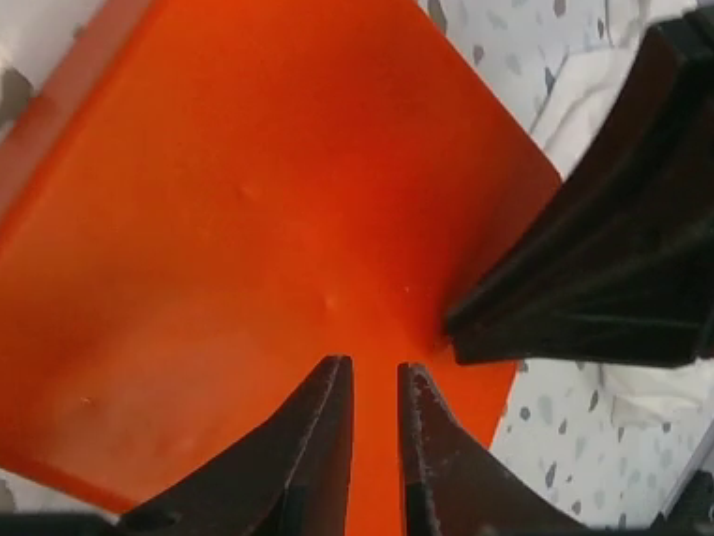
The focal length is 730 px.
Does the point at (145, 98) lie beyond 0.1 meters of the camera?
Yes.
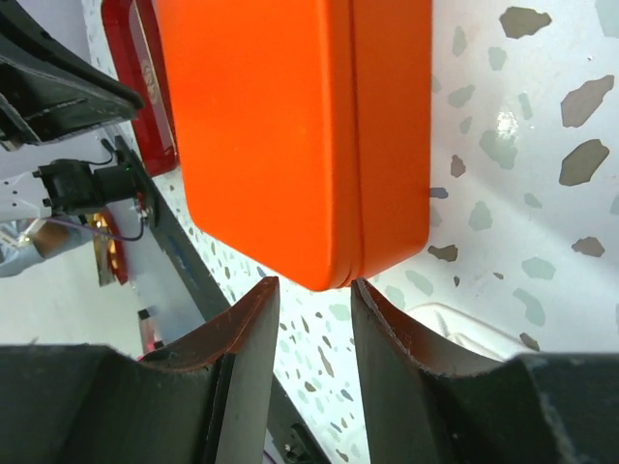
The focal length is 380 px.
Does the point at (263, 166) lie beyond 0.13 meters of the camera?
Yes.
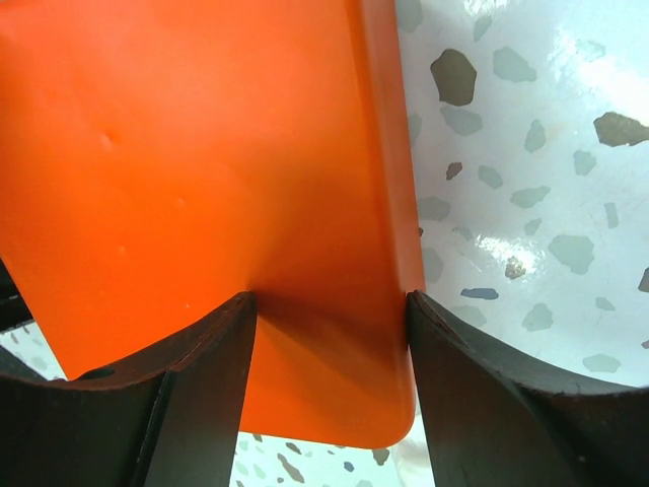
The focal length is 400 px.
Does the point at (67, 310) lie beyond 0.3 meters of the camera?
No.
